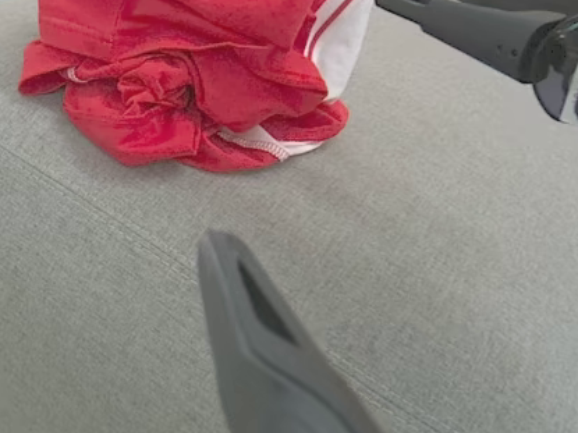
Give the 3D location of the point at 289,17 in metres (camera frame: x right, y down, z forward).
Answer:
(-0.001, -0.107, 0.381)

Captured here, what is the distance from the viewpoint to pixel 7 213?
0.386 metres

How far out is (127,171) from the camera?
397 millimetres

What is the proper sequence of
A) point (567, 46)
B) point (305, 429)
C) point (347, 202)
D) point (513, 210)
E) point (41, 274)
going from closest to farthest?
1. point (305, 429)
2. point (567, 46)
3. point (41, 274)
4. point (347, 202)
5. point (513, 210)

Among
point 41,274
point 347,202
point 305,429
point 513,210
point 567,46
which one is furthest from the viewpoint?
point 513,210

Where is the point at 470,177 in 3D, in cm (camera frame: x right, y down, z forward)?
(11.6, -2.6, 51.3)

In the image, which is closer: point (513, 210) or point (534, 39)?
point (534, 39)

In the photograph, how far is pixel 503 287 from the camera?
433mm

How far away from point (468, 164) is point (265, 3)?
0.212 metres

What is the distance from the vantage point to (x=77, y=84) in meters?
0.405

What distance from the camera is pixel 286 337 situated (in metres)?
0.095

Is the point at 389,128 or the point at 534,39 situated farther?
the point at 389,128

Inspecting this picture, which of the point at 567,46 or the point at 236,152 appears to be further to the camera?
the point at 236,152

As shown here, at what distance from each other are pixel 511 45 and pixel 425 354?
0.155m

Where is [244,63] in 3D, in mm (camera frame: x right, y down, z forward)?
(-25, -87, 393)

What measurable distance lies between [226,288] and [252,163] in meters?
0.318

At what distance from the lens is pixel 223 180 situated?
0.412 m

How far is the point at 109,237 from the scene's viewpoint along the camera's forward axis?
37.9cm

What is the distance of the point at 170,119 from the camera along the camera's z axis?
39.9cm

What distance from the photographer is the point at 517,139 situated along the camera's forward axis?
59.2cm

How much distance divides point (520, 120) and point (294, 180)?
267mm

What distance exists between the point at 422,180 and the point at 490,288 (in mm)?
92

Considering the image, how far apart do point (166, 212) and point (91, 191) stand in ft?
0.153
